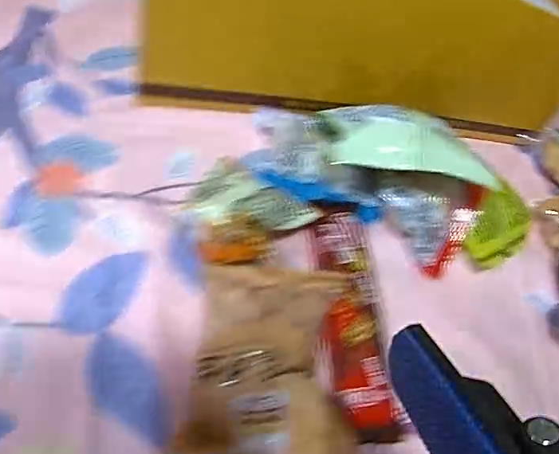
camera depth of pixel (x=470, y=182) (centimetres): 26
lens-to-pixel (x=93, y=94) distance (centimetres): 27
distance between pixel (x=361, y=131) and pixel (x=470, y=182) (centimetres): 8
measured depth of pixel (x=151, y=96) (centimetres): 27
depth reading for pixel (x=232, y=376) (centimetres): 18
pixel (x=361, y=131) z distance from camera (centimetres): 23
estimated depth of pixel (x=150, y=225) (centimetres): 23
